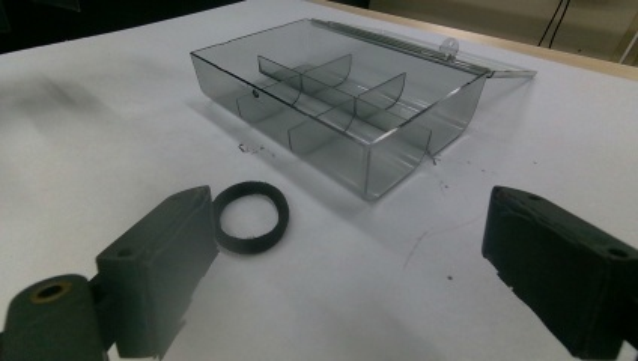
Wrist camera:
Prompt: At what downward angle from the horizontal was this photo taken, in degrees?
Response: 42

